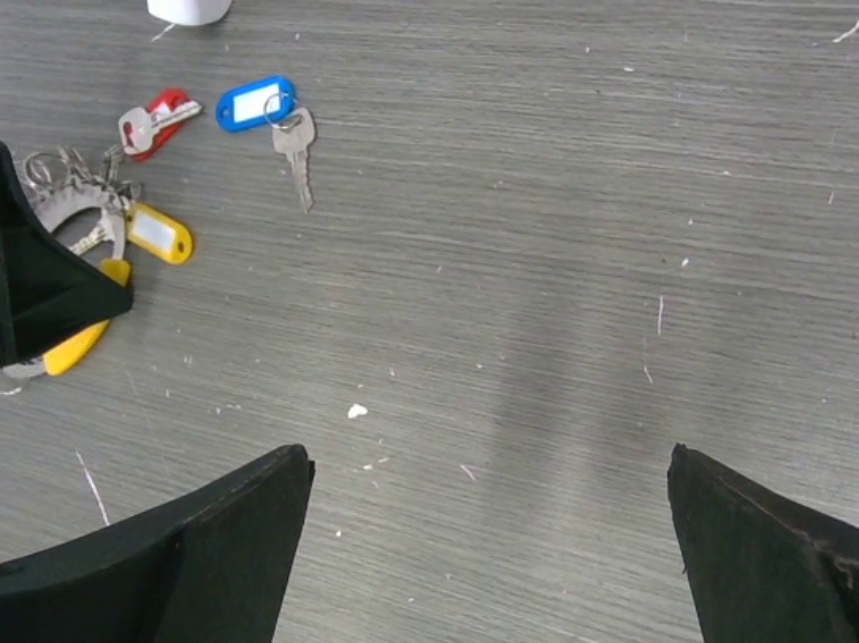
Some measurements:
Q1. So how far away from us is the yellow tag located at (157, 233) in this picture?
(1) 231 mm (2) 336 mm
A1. (2) 336 mm

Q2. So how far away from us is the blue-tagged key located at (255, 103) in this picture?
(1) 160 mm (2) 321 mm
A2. (2) 321 mm

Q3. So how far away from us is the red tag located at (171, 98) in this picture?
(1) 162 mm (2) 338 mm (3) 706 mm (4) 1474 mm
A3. (2) 338 mm

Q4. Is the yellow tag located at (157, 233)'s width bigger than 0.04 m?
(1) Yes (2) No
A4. (2) No

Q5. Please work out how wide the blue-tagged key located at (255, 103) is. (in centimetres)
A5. 2.2 cm

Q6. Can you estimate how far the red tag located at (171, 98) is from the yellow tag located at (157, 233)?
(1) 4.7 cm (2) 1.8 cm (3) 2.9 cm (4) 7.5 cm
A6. (4) 7.5 cm

